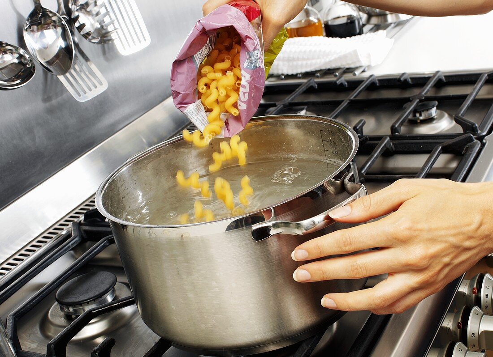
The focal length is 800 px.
breadth of the stainless steel pot at <234, 251> (mm)	237
longest extent of the stove burner cap at <86, 292> (mm)	64
